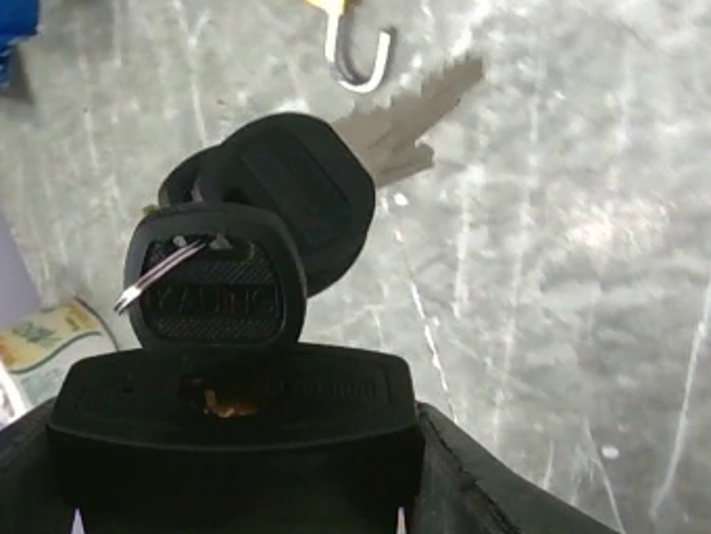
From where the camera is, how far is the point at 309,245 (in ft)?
0.473

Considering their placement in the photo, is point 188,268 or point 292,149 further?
point 292,149

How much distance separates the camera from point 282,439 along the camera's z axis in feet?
0.387

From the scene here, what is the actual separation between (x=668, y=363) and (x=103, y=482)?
9.96 inches

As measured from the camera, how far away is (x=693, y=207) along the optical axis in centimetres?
29.0

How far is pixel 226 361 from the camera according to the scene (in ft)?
0.415

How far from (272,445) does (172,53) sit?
38.7 centimetres

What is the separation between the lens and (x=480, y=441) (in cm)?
41.1

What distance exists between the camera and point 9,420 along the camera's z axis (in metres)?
0.679

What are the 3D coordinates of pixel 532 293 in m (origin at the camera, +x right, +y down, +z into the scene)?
(0.073, 0.011, 0.352)

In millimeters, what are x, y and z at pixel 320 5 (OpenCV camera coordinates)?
(-16, -112, 358)

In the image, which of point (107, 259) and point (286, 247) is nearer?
point (286, 247)

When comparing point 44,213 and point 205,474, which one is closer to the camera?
point 205,474

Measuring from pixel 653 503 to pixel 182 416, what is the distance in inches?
11.16

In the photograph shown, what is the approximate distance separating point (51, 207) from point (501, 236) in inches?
17.66

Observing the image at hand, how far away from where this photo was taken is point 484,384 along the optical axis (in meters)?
0.393

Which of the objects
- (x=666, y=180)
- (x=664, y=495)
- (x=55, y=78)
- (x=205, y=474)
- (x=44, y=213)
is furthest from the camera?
(x=44, y=213)

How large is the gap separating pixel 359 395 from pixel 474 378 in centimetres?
27.4

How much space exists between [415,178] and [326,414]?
0.838ft

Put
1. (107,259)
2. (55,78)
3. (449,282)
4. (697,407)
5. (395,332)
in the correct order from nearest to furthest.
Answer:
(697,407)
(449,282)
(395,332)
(55,78)
(107,259)

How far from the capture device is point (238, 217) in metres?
0.117

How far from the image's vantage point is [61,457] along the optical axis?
0.391ft

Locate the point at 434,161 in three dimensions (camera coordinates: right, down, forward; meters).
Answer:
(0.033, -0.044, 0.355)
